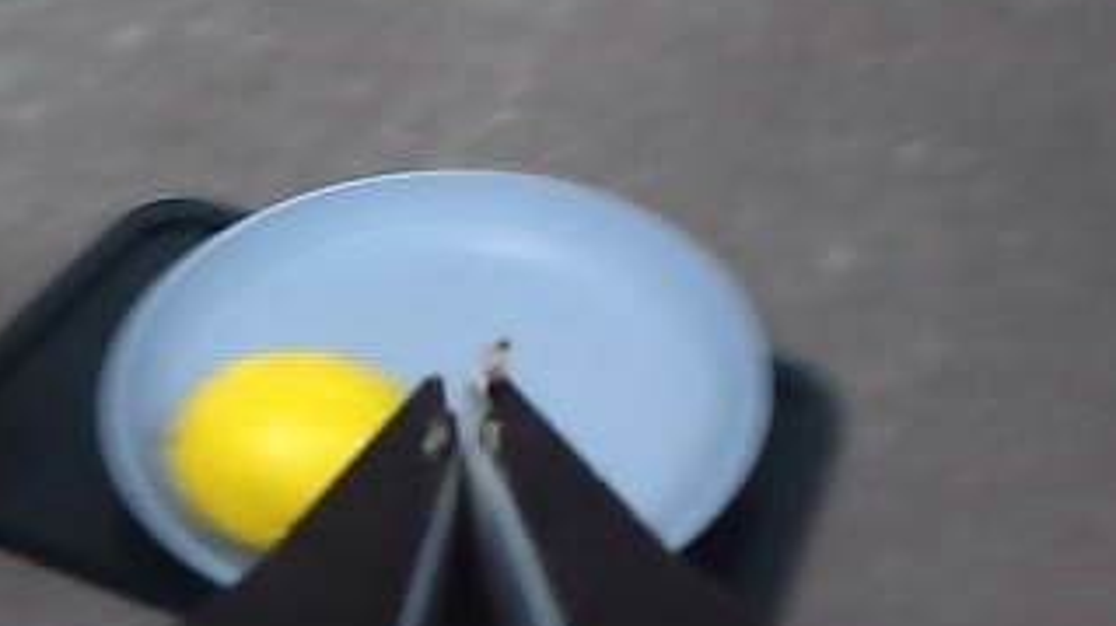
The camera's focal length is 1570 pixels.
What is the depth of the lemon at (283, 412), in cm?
41.8
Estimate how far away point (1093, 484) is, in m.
0.48
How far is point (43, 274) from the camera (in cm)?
56.2
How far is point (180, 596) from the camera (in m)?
0.44
